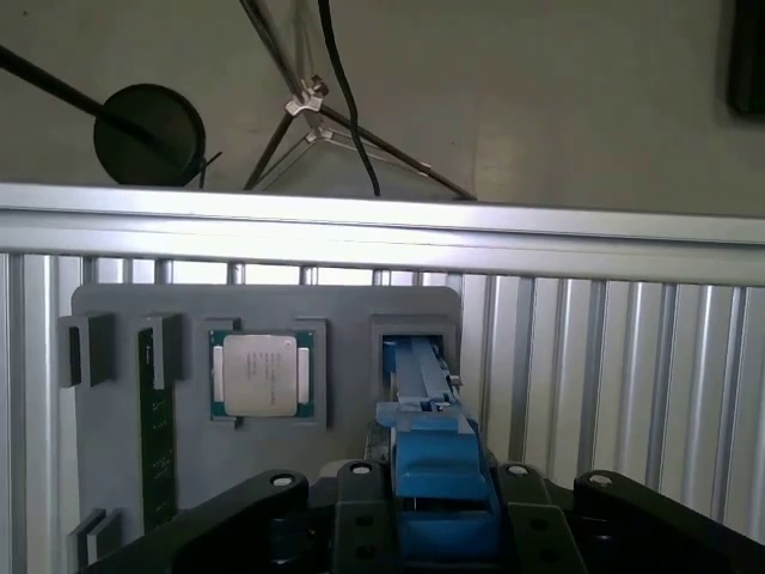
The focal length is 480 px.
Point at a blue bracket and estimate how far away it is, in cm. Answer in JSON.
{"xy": [450, 514], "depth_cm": 10.1}
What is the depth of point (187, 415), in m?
0.244
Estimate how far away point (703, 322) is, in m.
0.271
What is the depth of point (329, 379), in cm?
24.2
